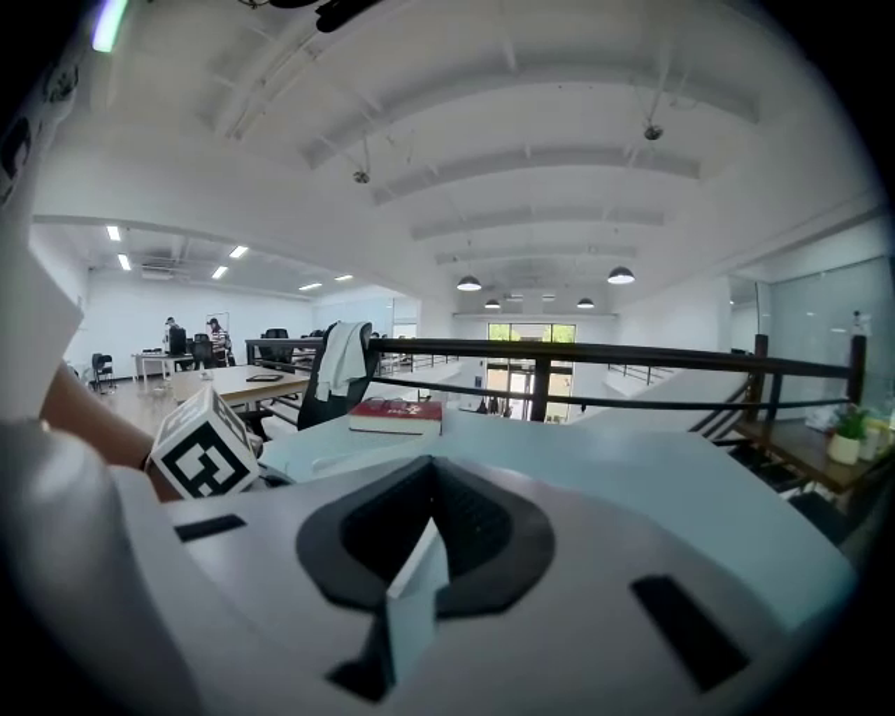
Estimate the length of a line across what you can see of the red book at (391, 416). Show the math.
Actual size ≈ 27.0 cm
Edge pixels: (348, 415), (441, 419)
Size in the image = √((441 − 348)² + (419 − 415)²) = 93 px
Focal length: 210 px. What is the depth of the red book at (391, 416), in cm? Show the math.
Distance from the camera = focal length × actual size ÷ size in the image = 210 × 27.0 ÷ 93 = 61.0 cm
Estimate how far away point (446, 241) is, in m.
4.96
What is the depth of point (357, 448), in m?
0.48
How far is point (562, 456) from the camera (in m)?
0.44
